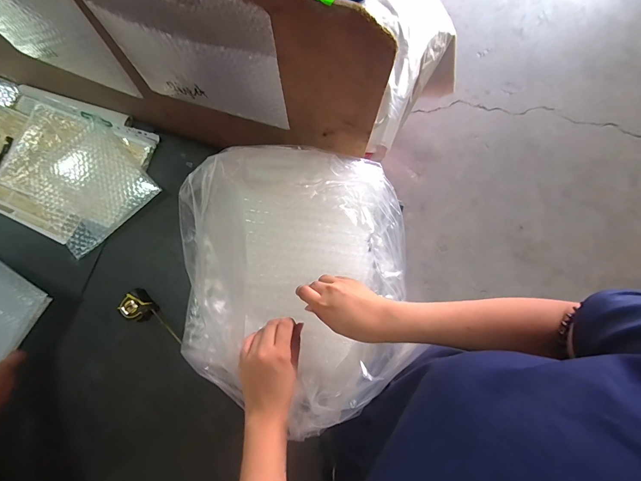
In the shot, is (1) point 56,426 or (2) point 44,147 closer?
(1) point 56,426

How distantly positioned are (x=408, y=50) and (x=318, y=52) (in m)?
0.322

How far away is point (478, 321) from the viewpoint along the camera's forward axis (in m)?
0.362

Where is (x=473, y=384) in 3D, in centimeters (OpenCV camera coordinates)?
(11.1, 10.4, 23.4)

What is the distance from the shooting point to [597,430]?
0.592 ft

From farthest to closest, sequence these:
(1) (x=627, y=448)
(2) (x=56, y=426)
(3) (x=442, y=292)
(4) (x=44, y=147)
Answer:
(3) (x=442, y=292) → (4) (x=44, y=147) → (2) (x=56, y=426) → (1) (x=627, y=448)

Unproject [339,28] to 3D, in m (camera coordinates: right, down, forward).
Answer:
(0.019, -0.212, 0.303)

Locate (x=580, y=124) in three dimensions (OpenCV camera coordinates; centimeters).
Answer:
(126.6, -56.8, 150.0)

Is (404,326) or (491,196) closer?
(404,326)

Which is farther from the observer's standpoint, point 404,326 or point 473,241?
point 473,241

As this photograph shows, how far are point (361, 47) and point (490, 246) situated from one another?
1302 millimetres

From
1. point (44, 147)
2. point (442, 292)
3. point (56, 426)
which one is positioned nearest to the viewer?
point (56, 426)

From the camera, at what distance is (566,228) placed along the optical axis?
4.495 ft

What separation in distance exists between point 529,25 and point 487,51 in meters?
0.259

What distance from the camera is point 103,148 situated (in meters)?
0.717

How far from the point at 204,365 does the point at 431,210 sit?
1.211 meters

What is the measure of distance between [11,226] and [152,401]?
19.82 inches

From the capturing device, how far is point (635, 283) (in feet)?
4.538

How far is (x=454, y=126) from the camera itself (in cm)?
145.5

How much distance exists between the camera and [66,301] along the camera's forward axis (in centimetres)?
66.4

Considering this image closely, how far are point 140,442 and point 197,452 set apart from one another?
4.58 inches

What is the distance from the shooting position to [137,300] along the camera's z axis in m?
0.671

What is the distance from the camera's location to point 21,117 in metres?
0.736
